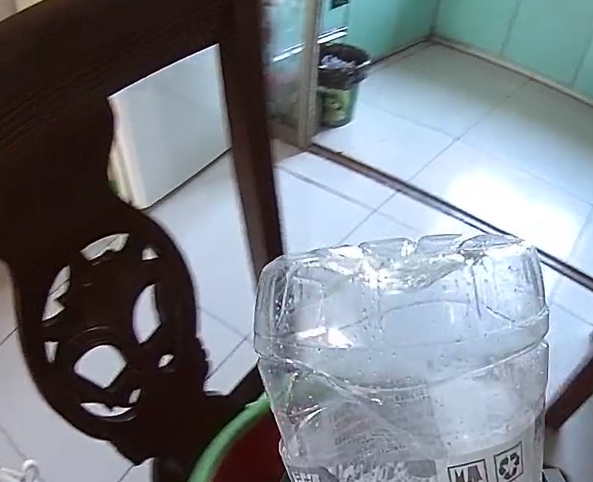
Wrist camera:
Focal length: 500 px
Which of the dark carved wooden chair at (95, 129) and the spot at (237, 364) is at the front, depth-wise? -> The dark carved wooden chair at (95, 129).
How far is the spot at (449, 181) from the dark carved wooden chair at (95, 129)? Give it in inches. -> Approx. 59.3 inches.
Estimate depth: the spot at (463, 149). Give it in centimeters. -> Approx. 181.5 centimeters.
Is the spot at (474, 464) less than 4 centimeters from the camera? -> No.
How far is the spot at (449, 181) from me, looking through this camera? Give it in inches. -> Approx. 65.2 inches.
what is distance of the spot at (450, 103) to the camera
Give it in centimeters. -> Approx. 209.2 centimeters.
